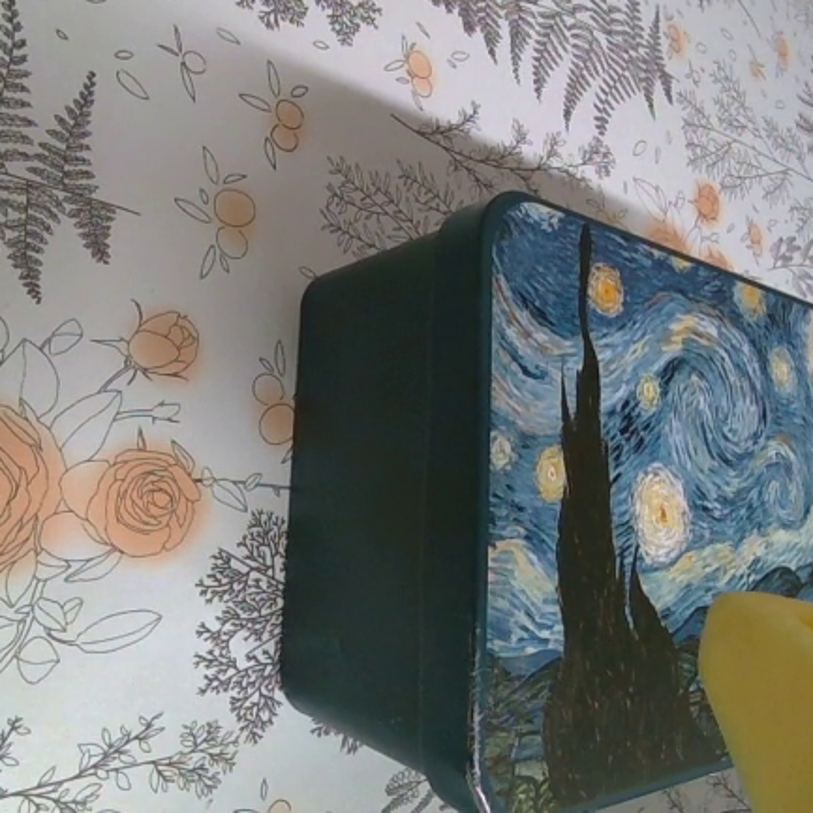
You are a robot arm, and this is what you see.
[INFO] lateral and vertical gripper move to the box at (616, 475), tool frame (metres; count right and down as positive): 0.064, 0.023
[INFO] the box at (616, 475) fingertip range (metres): 0.096
